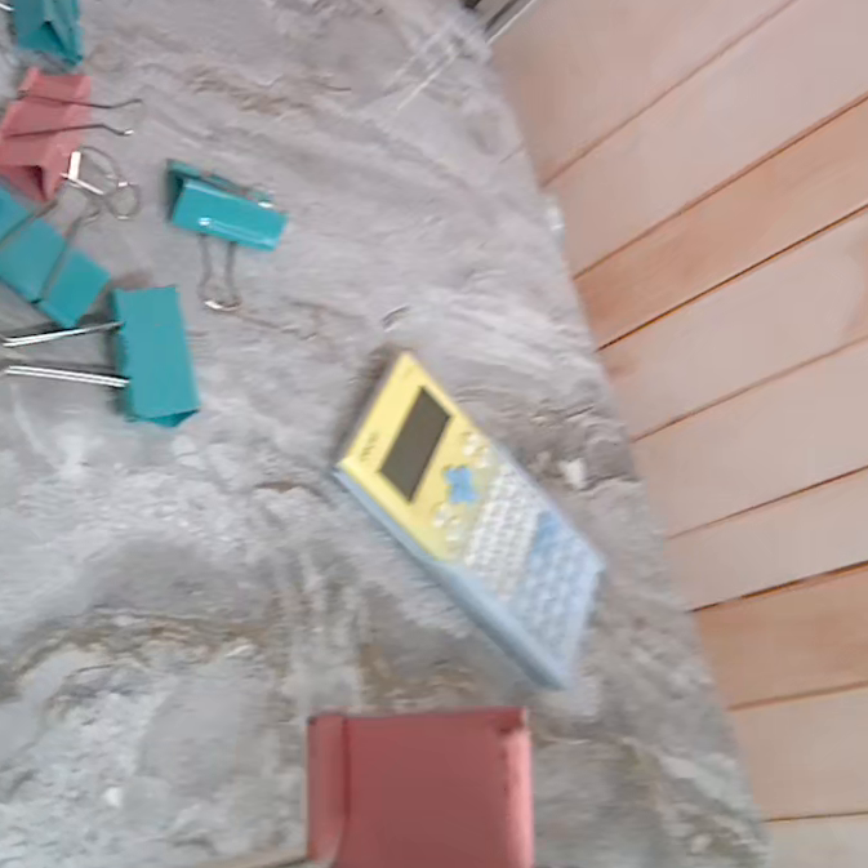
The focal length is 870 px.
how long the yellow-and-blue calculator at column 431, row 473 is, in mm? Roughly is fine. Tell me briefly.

Maybe 163 millimetres.

